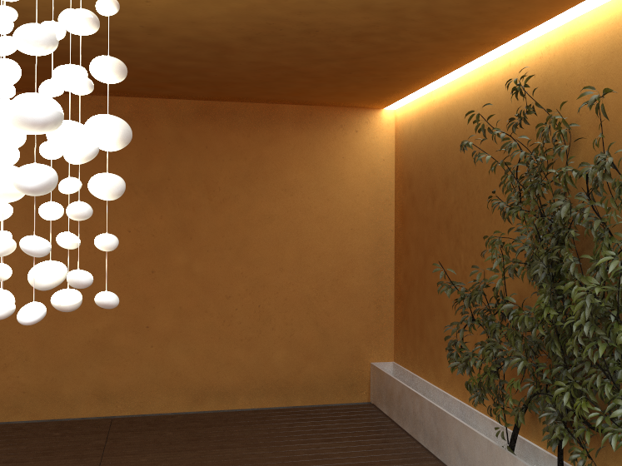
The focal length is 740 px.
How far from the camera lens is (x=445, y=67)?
5.56 m

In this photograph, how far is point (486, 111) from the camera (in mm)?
5378

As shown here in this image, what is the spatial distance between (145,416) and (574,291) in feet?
15.8

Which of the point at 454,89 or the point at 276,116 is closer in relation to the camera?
the point at 454,89

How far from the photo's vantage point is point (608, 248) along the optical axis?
351 centimetres

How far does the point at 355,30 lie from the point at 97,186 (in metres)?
2.56

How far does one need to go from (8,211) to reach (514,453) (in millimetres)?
3401

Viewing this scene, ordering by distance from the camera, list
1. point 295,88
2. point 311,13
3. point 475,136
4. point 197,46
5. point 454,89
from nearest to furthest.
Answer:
point 311,13 < point 197,46 < point 475,136 < point 454,89 < point 295,88

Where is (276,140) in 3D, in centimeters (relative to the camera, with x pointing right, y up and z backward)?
(-34, 92, -733)

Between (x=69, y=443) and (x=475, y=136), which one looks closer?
(x=475, y=136)

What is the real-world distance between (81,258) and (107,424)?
5.03 feet

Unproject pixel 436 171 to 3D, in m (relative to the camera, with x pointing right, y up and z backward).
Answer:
(1.10, 0.53, -6.39)

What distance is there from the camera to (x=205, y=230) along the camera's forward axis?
7.20 metres

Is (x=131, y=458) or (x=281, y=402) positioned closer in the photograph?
(x=131, y=458)

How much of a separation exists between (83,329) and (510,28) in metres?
4.71

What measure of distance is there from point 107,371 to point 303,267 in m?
2.09

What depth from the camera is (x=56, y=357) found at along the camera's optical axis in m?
6.95

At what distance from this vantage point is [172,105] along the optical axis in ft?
23.4

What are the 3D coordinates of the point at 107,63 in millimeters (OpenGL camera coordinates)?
(-668, 559, -2463)

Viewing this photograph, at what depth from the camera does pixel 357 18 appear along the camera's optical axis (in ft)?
14.1

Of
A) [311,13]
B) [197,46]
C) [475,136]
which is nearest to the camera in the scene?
[311,13]

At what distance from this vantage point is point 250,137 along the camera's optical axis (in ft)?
23.9

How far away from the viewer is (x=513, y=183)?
4.53 m
